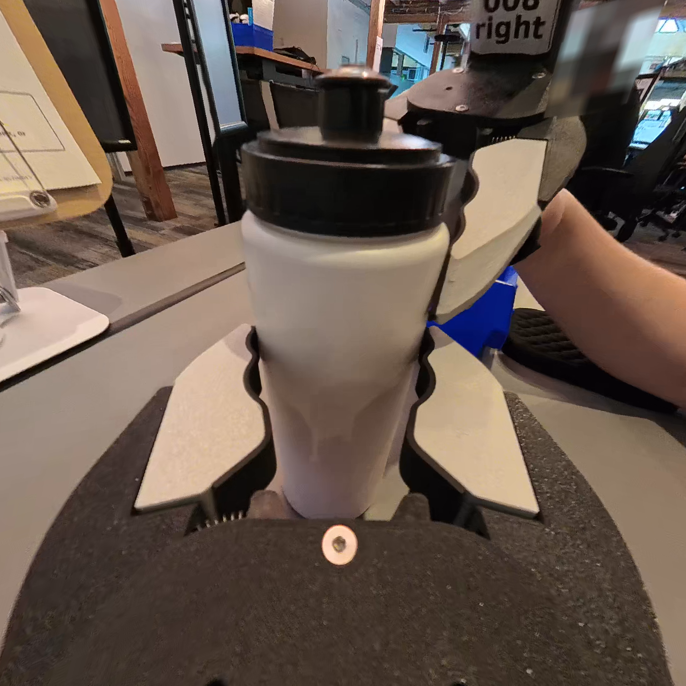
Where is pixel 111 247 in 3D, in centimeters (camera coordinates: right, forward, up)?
(-172.7, 214.8, 71.1)

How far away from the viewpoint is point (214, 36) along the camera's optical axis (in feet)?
2.256

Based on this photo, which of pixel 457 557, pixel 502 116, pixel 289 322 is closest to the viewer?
pixel 457 557

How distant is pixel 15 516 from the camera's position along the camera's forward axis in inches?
7.05

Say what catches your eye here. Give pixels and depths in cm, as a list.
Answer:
- white bottle (341, 334): 9.0 cm
- black screw lid (345, 185): 6.8 cm
- grey table (74, 427): 22.9 cm

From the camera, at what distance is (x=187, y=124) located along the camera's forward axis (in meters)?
4.373

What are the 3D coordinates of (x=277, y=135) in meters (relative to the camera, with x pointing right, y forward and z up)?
(-0.017, 0.075, 0.054)

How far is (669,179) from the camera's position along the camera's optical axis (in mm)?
3360

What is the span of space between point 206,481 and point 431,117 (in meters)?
0.180

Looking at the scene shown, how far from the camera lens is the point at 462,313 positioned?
30.1 cm

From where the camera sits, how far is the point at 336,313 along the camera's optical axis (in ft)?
0.282

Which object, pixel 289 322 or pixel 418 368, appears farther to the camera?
pixel 418 368

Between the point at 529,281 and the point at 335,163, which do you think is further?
the point at 529,281

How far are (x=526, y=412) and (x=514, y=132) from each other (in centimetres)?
13.0

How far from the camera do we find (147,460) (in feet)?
0.218

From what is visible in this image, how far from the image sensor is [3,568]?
160 mm

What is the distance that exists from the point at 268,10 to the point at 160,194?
158.3cm

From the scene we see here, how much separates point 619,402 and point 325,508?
1.096 ft
